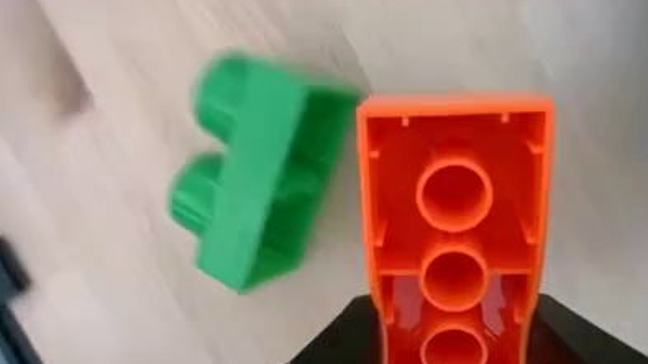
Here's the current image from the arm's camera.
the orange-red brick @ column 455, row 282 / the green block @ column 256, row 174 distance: 7.1 cm
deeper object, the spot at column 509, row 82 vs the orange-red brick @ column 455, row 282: The spot at column 509, row 82
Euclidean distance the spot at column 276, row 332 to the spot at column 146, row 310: 5.5 cm
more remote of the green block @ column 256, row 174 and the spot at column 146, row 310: The spot at column 146, row 310
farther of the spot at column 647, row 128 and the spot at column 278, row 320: The spot at column 278, row 320
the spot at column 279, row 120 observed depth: 14.3 cm
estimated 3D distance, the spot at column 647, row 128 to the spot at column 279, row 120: 9.9 cm
